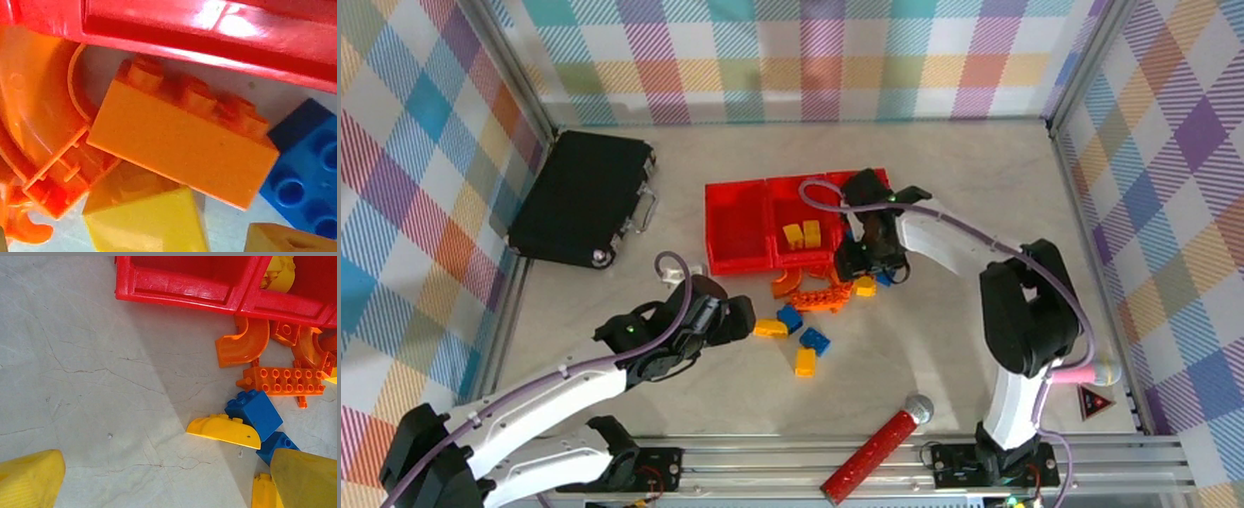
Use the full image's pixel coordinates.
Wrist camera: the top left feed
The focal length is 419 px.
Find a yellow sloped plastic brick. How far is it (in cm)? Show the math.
Position in the image: (150, 222)
Edges: (87, 199), (210, 251)
Size in pixels = sqrt((210 - 87)**2 + (251 - 199)**2) = 134 px
Real size ~ 3.8 cm
Distance from the camera = focal length * real size / size in pixels = 419 * 3.8 / 134 = 11.9 cm
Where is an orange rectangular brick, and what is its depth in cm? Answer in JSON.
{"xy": [183, 137], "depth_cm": 11.0}
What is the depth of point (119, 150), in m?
0.112
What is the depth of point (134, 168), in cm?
12.7
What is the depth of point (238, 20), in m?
0.086
